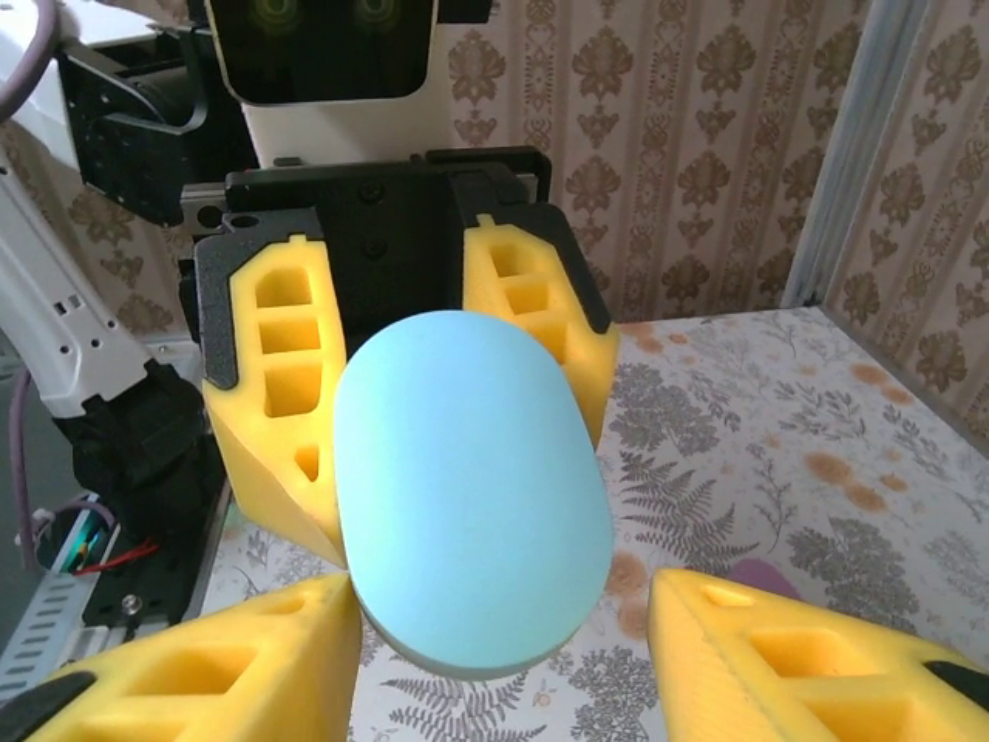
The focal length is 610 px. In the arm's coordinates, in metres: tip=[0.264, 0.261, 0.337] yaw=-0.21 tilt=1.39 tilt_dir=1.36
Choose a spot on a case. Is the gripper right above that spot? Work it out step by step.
Case: at (472, 495)
Spot straight below the gripper: (506, 600)
Error right in the image ≈ -0.005 m
Error up in the image ≈ 0.004 m
Image right, in the arm's axes = (cos(yaw), sin(yaw)) = (cos(-0.21), sin(-0.21)) = (0.978, -0.208)
Image up, in the arm's axes = (-sin(yaw), cos(yaw)) = (0.208, 0.978)
Move = error right × image right + error up × image up = -0.005 × (0.978, -0.208) + 0.004 × (0.208, 0.978) = (-0.004, 0.005) m
New position = tip + move = (0.264, 0.261) + (-0.004, 0.005) = (0.260, 0.266) m
Length of the move = √((-0.004)² + 0.005²) = 0.006 m
Lined up (within 0.02 m)? 0.006 < 0.02, so yes
